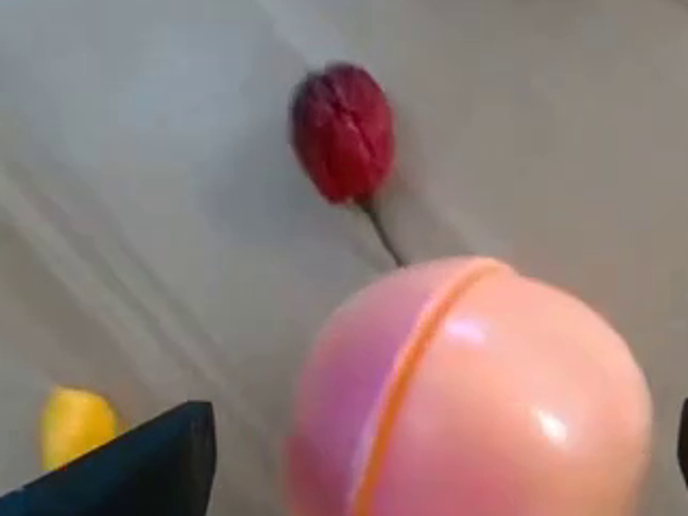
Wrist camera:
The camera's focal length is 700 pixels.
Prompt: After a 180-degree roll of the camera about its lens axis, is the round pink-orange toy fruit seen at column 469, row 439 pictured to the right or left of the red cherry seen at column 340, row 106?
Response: Left

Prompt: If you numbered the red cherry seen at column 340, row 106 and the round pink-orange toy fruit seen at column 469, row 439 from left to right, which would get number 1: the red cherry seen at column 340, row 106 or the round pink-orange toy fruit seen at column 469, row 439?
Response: The red cherry

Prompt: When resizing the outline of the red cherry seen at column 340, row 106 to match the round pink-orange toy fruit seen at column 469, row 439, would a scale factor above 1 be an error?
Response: No

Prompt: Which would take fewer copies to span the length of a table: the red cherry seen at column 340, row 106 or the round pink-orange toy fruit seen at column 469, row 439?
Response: The round pink-orange toy fruit

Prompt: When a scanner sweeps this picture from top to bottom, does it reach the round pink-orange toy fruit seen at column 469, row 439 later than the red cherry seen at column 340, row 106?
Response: Yes

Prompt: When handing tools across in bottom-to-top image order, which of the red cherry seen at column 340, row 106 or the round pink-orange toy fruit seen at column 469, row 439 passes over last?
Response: The red cherry

